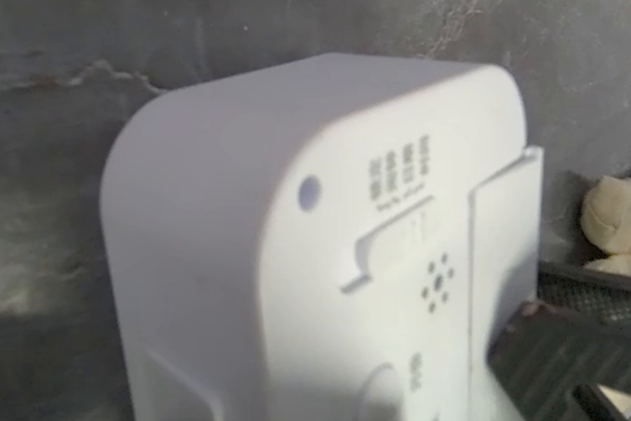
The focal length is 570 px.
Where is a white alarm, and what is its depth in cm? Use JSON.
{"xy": [322, 194], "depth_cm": 7.8}
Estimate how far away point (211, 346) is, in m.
0.082
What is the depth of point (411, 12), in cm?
16.2
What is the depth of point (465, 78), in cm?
10.1
